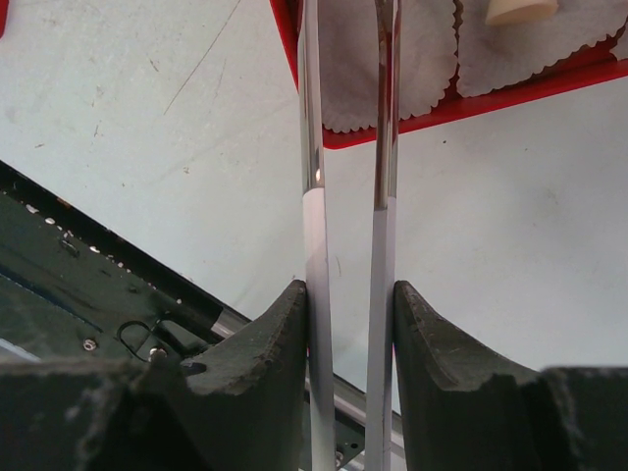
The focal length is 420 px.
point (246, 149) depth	0.270m
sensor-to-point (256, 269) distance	0.307m
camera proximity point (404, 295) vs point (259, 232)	point (404, 295)
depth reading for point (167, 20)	0.243m
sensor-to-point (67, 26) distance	0.251m
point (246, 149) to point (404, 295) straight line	0.179m
